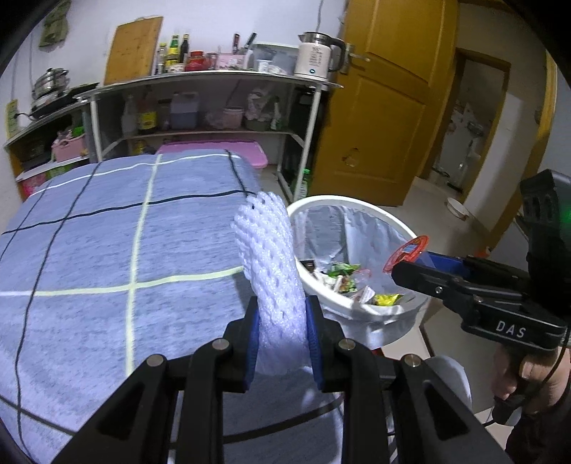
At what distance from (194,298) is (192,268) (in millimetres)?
38

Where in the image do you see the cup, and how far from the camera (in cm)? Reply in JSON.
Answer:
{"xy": [407, 252], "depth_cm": 15.1}

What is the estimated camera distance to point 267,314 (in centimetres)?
9.7

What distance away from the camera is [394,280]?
0.464 ft

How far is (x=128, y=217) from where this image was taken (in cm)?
25.7

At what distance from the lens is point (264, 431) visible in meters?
0.116

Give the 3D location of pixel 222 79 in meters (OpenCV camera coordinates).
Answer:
(-0.342, -0.949, 0.956)

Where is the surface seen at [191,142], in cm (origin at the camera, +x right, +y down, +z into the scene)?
(-49.1, -55.8, 102.6)

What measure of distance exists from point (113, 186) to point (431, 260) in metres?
0.475

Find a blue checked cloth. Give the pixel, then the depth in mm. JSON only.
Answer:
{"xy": [107, 250], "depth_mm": 209}

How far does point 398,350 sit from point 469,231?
1721mm

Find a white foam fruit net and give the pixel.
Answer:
(269,257)

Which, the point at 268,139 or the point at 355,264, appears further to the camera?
the point at 268,139

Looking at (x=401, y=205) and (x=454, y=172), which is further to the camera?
(x=454, y=172)

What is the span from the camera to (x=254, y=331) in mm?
91

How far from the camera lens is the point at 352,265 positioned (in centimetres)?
42.0

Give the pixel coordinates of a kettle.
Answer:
[318,54]

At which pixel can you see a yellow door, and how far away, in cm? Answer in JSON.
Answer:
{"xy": [385, 107], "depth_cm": 96.5}

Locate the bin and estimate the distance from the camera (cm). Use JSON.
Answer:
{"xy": [314, 205], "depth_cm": 36.7}

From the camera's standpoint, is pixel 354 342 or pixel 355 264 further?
pixel 355 264

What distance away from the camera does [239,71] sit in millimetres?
641

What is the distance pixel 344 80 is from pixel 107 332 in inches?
48.56

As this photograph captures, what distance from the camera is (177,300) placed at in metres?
0.186
